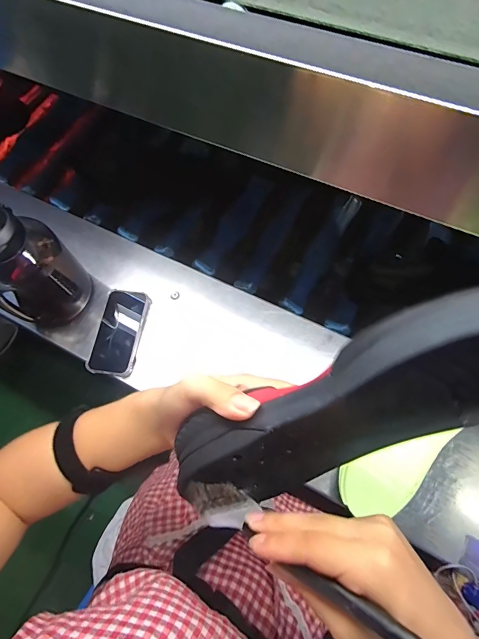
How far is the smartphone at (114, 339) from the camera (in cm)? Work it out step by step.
Edge pixels: (129, 291), (106, 375)
Actual size across the view ≈ 15.0 cm
Apparent size = √((129 − 106)² + (375 − 291)²) = 87 px
Focal length ≈ 360 px
Distance = focal length × actual size / apparent size = 360 × 15.0 / 87 = 62.1 cm
